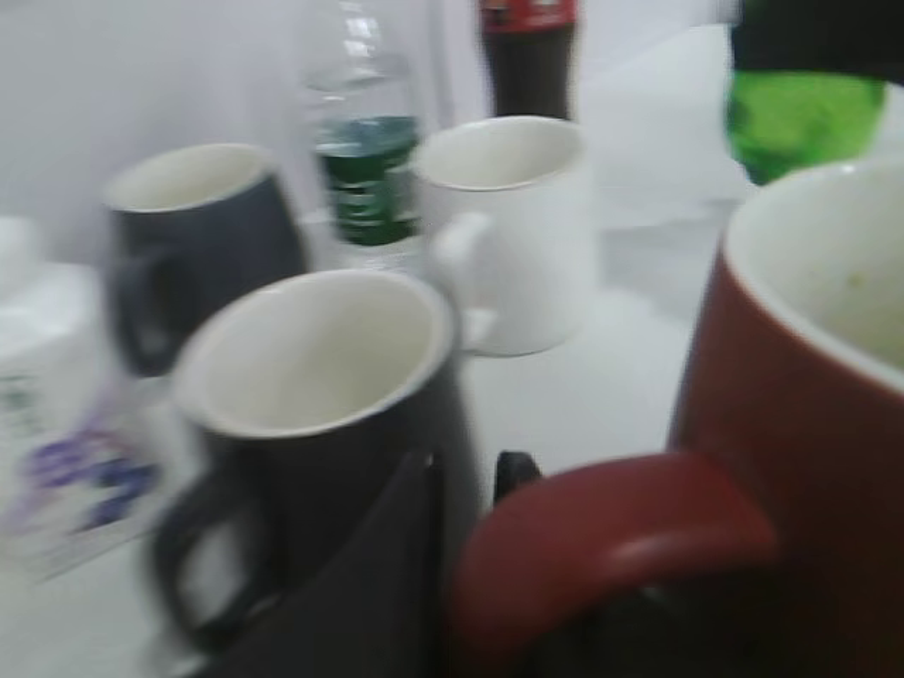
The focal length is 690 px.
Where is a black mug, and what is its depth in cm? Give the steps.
Location: (208, 233)
Opposite edges: (111, 281), (291, 217)
Size in pixels = sqrt((291 - 111)**2 + (281 - 217)**2) = 191 px
True size ~ 8.5 cm
Distance = focal length * true size / size in pixels = 690 * 8.5 / 191 = 30.7 cm
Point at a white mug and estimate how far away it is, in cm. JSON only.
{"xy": [488, 218], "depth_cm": 27.8}
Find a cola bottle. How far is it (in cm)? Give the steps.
Location: (528, 34)
Opposite edges: (488, 59), (571, 59)
Size in pixels = 571 - 488 = 83 px
True size ~ 4.6 cm
Distance = focal length * true size / size in pixels = 690 * 4.6 / 83 = 38.2 cm
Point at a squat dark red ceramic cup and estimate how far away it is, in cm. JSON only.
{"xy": [773, 497], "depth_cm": 7.2}
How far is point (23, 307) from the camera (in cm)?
21.4
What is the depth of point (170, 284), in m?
0.311
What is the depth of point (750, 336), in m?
0.074
